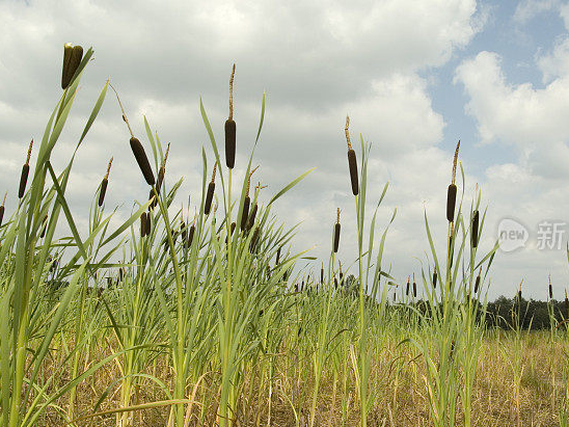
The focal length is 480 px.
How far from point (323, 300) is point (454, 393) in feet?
5.66

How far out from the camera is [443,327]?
71.5 inches

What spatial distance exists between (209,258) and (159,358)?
4.03ft

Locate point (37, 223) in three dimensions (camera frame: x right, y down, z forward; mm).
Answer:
(-478, 22, 970)

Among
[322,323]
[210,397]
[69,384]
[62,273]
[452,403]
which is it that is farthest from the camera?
[322,323]

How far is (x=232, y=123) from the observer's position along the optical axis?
1.56 meters

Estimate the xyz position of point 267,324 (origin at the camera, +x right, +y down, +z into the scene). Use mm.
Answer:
(-95, 637, 2740)

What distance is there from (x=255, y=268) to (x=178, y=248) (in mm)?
401

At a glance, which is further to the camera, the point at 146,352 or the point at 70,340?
the point at 70,340

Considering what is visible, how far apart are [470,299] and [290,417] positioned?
1.96 m

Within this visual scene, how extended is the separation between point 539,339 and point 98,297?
324 inches

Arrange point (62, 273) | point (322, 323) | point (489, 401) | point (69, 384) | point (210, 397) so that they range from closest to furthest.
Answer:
1. point (69, 384)
2. point (62, 273)
3. point (210, 397)
4. point (322, 323)
5. point (489, 401)

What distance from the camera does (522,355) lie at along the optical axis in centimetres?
613

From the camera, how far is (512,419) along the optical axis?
3.62 meters

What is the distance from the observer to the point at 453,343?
2.02 meters

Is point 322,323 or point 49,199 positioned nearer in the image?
point 49,199

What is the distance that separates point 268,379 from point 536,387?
4.05 meters

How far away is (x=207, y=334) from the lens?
212 centimetres

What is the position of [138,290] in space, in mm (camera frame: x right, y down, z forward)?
(-640, 342, 2159)

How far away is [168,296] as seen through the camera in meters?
2.53

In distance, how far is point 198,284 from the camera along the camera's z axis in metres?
2.23

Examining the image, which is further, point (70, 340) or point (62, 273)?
point (70, 340)

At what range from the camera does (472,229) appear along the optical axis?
2004mm
